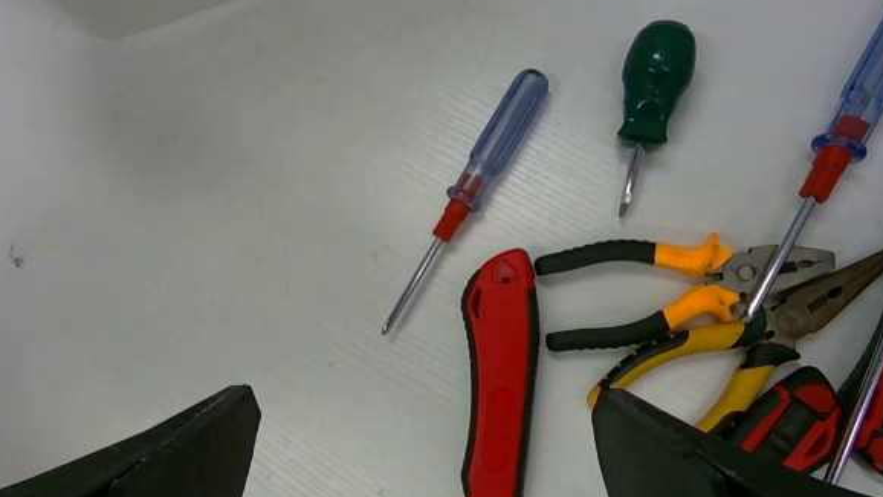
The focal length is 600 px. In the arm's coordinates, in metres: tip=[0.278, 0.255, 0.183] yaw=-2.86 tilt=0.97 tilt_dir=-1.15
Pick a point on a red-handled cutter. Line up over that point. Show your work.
Red-handled cutter: at (500, 395)
Spot straight below the gripper: (490, 386)
Error right in the image ≈ 0.005 m
Error up in the image ≈ -0.005 m
Image right, in the arm's axes = (cos(yaw), sin(yaw)) = (cos(-2.86), sin(-2.86)) = (-0.961, -0.278)
Image up, in the arm's axes = (-sin(yaw), cos(yaw)) = (0.278, -0.961)
Move = error right × image right + error up × image up = 0.005 × (-0.961, -0.278) + (-0.005) × (0.278, -0.961) = (-0.006, 0.003) m
Target = tip + move = (0.278, 0.255) + (-0.006, 0.003) = (0.272, 0.258) m
Length of the move = √((-0.006)² + 0.003²) = 0.007 m
Lined up before moving (within 0.02 m)? 0.007 < 0.02, so yes
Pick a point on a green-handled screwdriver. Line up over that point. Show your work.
Green-handled screwdriver: at (653, 74)
Spot straight below the gripper: (490, 386)
Error right in the image ≈ 0.084 m
Error up in the image ≈ 0.150 m
Image right, in the arm's axes = (cos(yaw), sin(yaw)) = (cos(-2.86), sin(-2.86)) = (-0.961, -0.278)
Image up, in the arm's axes = (-sin(yaw), cos(yaw)) = (0.278, -0.961)
Move = error right × image right + error up × image up = 0.084 × (-0.961, -0.278) + 0.150 × (0.278, -0.961) = (-0.039, -0.168) m
Target = tip + move = (0.278, 0.255) + (-0.039, -0.168) = (0.239, 0.087) m
Length of the move = √((-0.039)² + (-0.168)²) = 0.172 m
Lined up before moving (within 0.02 m)? 0.172 ≥ 0.02, so no
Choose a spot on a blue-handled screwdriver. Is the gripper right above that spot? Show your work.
Blue-handled screwdriver: at (495, 142)
Spot straight below the gripper: (490, 386)
Error right in the image ≈ 0.005 m
Error up in the image ≈ 0.126 m
Image right, in the arm's axes = (cos(yaw), sin(yaw)) = (cos(-2.86), sin(-2.86)) = (-0.961, -0.278)
Image up, in the arm's axes = (-sin(yaw), cos(yaw)) = (0.278, -0.961)
Move = error right × image right + error up × image up = 0.005 × (-0.961, -0.278) + 0.126 × (0.278, -0.961) = (0.030, -0.122) m
Target = tip + move = (0.278, 0.255) + (0.030, -0.122) = (0.308, 0.133) m
Length of the move = √(0.030² + (-0.122)²) = 0.126 m
Lined up (within 0.02 m)? 0.126 ≥ 0.02, so no
